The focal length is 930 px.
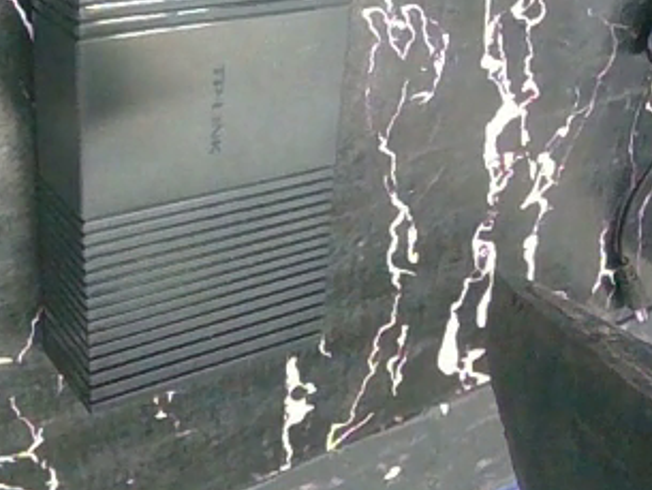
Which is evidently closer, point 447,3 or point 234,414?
point 447,3

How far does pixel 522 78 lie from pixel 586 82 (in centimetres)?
3.2

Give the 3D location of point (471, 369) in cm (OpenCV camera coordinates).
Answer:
(5.1, 4.4, 34.4)

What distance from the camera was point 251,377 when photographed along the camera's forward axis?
0.278 metres

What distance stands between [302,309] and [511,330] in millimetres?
98

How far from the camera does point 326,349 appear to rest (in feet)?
0.956

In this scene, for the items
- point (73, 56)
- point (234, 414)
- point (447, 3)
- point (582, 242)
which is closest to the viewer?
point (73, 56)

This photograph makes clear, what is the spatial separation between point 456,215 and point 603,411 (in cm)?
19.0

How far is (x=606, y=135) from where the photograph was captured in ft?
1.074

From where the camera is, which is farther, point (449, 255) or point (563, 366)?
point (449, 255)

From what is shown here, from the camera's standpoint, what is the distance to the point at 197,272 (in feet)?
0.690

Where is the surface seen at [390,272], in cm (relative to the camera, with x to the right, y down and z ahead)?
(1.9, 0.8, 29.3)

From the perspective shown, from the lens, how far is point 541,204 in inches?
12.73

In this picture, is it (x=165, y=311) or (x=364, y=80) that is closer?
(x=165, y=311)

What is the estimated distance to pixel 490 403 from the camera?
14.39 inches

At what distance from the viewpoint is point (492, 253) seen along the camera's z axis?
320mm

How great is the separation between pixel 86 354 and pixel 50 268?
22mm

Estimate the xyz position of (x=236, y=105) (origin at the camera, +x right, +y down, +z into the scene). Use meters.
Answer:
(-0.019, -0.030, 0.195)

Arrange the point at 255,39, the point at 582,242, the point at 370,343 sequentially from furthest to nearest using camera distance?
the point at 582,242 → the point at 370,343 → the point at 255,39

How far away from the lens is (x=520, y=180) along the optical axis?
31.1cm

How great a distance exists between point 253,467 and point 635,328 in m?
0.190

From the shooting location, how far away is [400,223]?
0.938ft

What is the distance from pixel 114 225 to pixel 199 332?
0.040 metres
